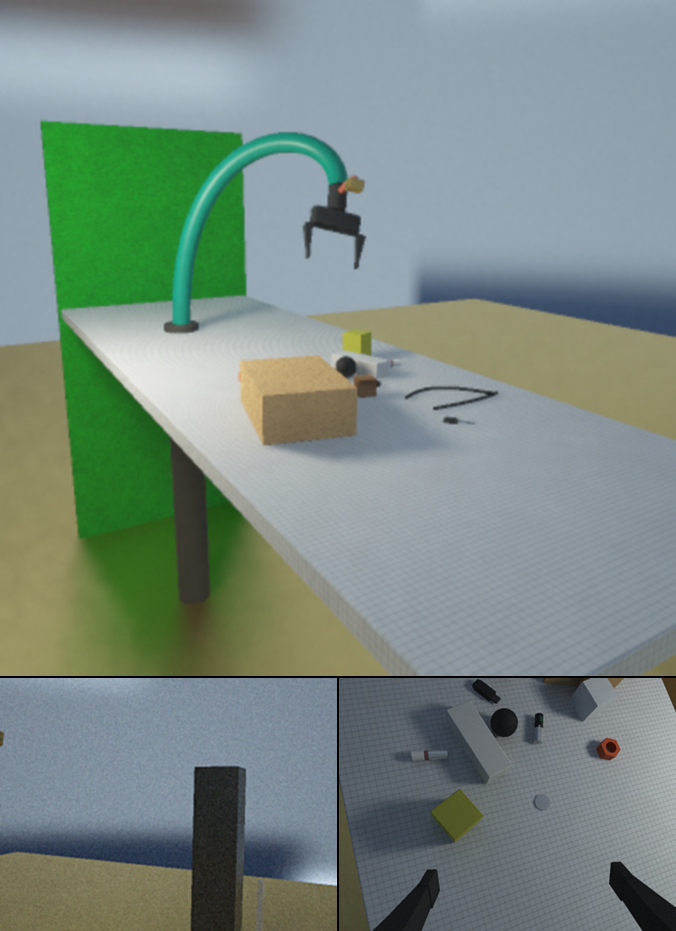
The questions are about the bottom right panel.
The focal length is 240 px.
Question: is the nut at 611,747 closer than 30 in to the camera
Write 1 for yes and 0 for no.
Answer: 1

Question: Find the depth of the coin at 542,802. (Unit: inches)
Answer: 15.1

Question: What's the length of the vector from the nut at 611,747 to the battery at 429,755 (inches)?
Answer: 12.1

